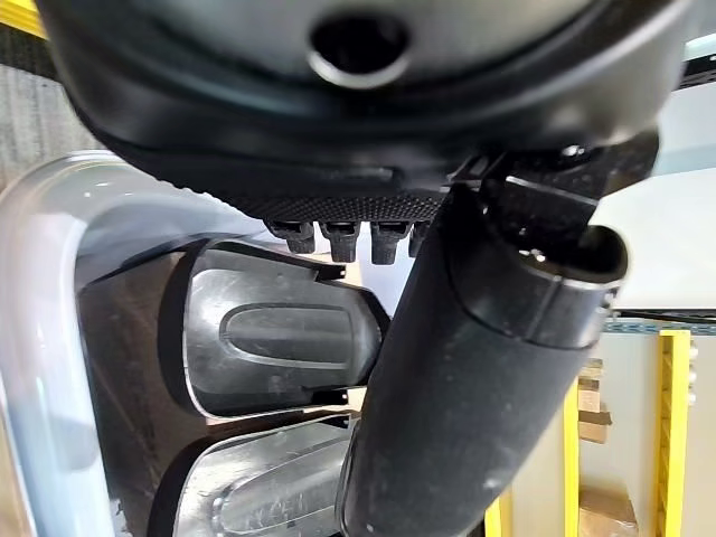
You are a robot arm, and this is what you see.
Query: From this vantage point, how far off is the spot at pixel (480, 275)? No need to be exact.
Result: 5cm
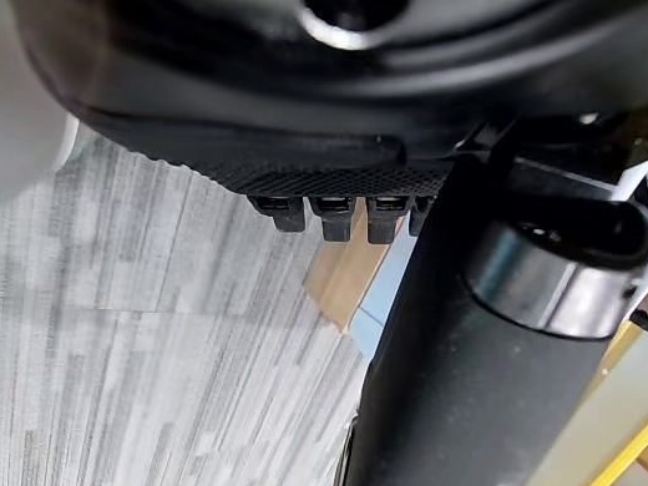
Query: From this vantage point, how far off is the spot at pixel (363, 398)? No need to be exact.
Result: 7cm
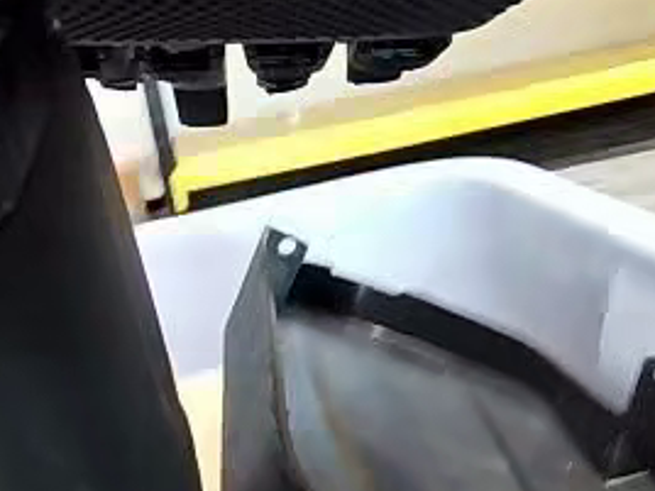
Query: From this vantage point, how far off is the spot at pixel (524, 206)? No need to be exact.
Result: 27cm
